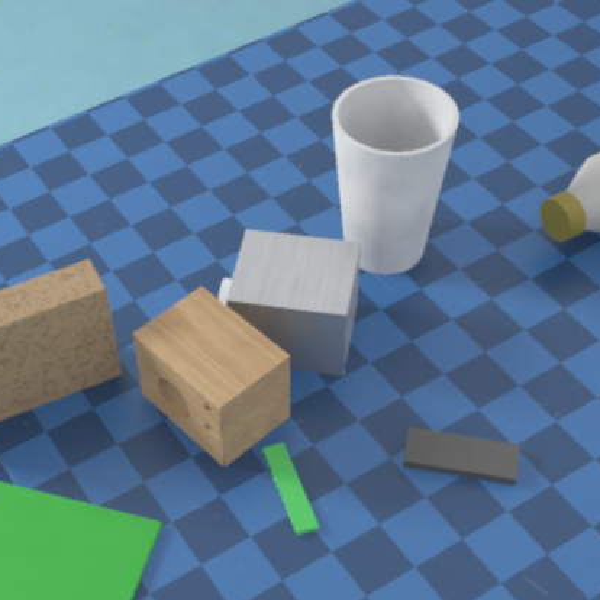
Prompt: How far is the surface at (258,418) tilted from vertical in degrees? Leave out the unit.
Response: 0

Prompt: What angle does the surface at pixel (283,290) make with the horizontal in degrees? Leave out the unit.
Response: 0

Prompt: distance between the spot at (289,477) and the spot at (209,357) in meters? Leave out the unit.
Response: 0.08

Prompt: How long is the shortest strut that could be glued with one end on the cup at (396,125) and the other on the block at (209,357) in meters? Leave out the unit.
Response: 0.11

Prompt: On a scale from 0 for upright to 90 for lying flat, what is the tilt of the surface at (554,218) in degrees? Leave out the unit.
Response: 0

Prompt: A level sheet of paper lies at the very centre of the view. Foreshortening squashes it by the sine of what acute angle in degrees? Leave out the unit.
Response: 47

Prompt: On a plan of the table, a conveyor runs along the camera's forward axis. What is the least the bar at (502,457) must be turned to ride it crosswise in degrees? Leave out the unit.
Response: 11

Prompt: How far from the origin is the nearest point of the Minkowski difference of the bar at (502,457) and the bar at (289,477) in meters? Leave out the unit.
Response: 0.06

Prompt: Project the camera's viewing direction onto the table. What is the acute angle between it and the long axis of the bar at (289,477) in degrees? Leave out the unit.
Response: 20

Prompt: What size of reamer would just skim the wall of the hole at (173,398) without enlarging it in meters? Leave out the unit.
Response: 0.03

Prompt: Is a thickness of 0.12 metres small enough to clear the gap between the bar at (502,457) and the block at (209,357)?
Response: Nope.

